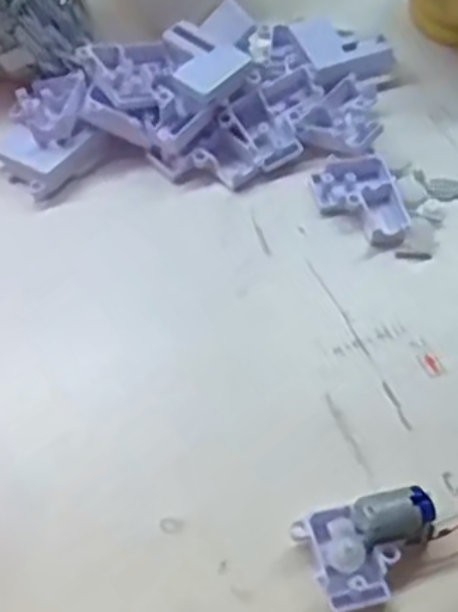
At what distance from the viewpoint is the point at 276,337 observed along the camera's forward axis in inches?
14.38

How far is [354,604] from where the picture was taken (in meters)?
0.297

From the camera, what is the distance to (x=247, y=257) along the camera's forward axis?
39.1 centimetres

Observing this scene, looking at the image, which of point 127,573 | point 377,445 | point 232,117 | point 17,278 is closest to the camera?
point 127,573

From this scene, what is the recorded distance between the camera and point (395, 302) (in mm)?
380

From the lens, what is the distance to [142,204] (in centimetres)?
40.6

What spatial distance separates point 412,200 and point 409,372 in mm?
99

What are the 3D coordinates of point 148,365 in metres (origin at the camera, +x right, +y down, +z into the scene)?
(-0.033, 0.025, 0.353)

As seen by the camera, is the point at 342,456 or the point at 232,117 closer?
the point at 342,456

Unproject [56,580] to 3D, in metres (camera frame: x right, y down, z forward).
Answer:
(-0.061, 0.097, 0.302)

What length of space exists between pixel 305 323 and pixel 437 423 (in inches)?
2.75

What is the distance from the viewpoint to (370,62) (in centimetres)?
45.8

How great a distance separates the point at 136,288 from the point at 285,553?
0.134m

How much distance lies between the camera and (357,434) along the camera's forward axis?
1.118 feet

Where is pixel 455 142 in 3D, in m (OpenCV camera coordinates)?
(0.115, -0.082, 0.443)

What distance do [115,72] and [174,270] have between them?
110 mm

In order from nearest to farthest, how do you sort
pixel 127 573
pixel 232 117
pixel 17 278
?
pixel 127 573, pixel 17 278, pixel 232 117

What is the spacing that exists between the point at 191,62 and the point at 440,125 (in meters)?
0.132

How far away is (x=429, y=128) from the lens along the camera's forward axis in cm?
45.2

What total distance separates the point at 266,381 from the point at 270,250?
71 mm

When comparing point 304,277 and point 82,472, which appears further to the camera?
point 304,277

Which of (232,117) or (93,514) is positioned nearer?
(93,514)

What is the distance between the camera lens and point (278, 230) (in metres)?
0.403
